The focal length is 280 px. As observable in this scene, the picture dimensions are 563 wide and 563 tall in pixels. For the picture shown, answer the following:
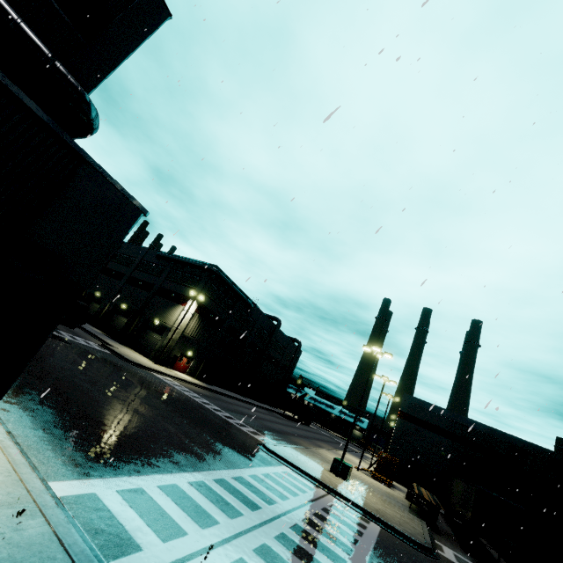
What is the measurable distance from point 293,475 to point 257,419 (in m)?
17.8

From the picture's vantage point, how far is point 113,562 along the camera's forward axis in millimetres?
4836

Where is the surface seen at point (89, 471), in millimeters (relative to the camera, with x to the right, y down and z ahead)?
(-4817, 4751, 7055)

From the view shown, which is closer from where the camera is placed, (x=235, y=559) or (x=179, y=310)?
(x=235, y=559)

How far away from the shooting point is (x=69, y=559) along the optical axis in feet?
13.7

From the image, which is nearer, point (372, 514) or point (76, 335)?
point (372, 514)

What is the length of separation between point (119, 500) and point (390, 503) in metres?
21.3

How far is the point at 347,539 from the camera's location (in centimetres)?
1077

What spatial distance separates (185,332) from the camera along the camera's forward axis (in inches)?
1483

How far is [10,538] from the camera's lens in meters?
4.04

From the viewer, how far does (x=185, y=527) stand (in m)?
6.72

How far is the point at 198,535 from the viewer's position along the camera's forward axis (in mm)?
6672

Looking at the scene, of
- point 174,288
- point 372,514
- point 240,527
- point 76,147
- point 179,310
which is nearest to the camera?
point 76,147

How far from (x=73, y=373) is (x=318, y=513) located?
1375 centimetres

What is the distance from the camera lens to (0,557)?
3725 mm

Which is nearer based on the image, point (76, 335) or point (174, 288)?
point (76, 335)

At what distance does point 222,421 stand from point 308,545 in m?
13.8

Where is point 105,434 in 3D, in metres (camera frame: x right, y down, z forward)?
(-5.97, 5.17, 9.53)

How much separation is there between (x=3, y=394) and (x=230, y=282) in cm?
3837

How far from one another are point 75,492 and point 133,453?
3.28 meters

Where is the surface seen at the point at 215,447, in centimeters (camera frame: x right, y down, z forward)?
(-333, 832, 1412)

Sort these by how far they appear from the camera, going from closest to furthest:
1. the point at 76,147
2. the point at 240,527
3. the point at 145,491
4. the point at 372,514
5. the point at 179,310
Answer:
the point at 76,147
the point at 145,491
the point at 240,527
the point at 372,514
the point at 179,310

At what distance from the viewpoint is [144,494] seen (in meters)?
7.21
